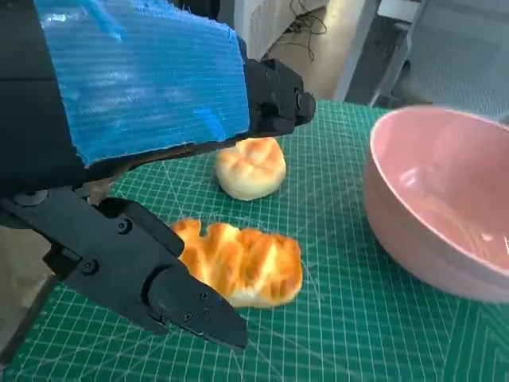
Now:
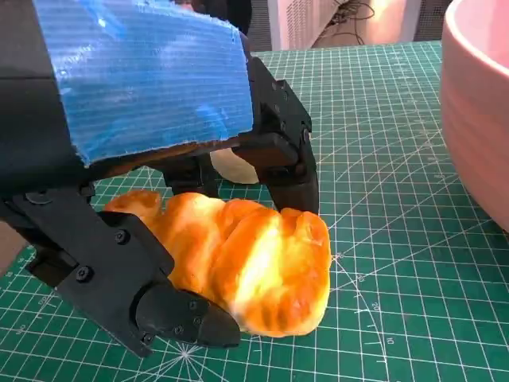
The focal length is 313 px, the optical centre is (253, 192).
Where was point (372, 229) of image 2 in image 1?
[317, 238]
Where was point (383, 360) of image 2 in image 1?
[318, 307]
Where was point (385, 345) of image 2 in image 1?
[319, 300]
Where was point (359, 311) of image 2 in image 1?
[308, 283]
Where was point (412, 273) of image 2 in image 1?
[336, 265]
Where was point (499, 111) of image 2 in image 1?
[383, 197]
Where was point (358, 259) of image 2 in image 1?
[309, 255]
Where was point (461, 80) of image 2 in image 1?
[372, 175]
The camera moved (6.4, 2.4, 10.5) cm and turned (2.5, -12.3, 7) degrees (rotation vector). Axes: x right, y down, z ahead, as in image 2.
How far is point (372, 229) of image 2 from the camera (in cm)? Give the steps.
Same point in image 1: (317, 238)
Lens distortion: small
Without the rotation = (317, 238) rotated by (-2.5, 12.3, -7) degrees = (399, 243)
Disparity in x = 399 - 372 = 27 px
Pixels from centre = 399 - 253 = 146 px
Depth = (focal length × move right - pixels from centre × move ahead) / disparity = (313 × 6.4 - 146 × 10.5) / 27 = (2003.2 - 1533) / 27 = 470.2 / 27 = 17.4 cm
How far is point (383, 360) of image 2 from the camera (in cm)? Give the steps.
Same point in image 1: (318, 307)
Lens distortion: small
Without the rotation = (318, 307) rotated by (-2.5, 12.3, -7) degrees = (411, 318)
Disparity in y = 318 - 360 = -42 px
Pixels from centre = 318 - 192 = 126 px
Depth = (focal length × move down - pixels from centre × move ahead) / disparity = (313 × 2.4 - 126 × 10.5) / (-42) = (751.2 - 1323) / (-42) = -571.8 / (-42) = 13.6 cm
